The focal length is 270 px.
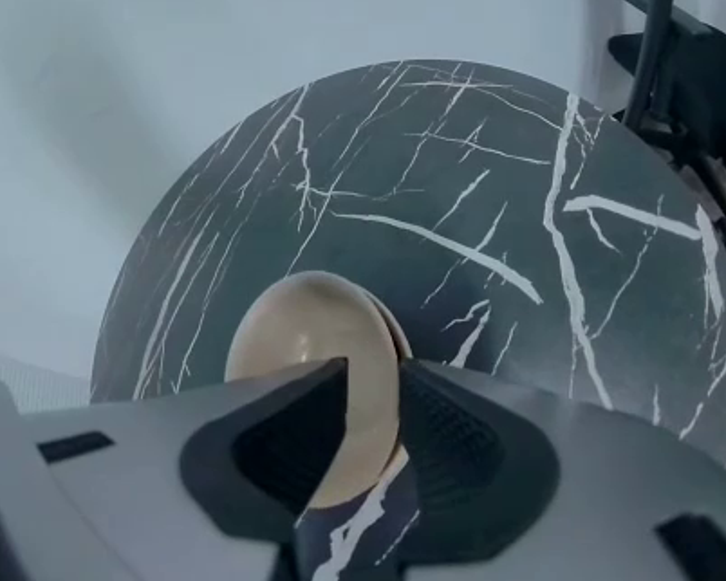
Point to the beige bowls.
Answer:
[304,347]

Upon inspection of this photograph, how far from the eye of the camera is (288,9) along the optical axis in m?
0.287

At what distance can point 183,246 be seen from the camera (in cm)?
34.6

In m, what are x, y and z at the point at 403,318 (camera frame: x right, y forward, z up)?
(0.027, 0.188, -0.019)

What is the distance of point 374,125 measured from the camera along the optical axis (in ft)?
0.839

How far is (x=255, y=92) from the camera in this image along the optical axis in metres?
0.393

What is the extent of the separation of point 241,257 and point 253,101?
341 mm

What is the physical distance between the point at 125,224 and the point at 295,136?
22.72 inches

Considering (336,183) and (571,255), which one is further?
(336,183)

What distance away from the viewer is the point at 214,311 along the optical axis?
27.4 centimetres

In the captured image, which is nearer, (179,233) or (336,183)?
(336,183)

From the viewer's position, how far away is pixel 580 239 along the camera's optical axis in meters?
0.146

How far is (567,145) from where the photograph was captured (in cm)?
16.0

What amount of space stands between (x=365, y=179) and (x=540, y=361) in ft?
0.659

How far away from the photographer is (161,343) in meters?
0.303

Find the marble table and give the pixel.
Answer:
(513,181)

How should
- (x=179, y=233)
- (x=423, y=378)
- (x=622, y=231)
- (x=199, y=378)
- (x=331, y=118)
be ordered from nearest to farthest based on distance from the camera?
(x=423, y=378) < (x=622, y=231) < (x=199, y=378) < (x=331, y=118) < (x=179, y=233)

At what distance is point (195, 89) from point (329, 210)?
414 millimetres

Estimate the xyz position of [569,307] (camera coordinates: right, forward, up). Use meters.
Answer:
(0.122, 0.142, -0.016)
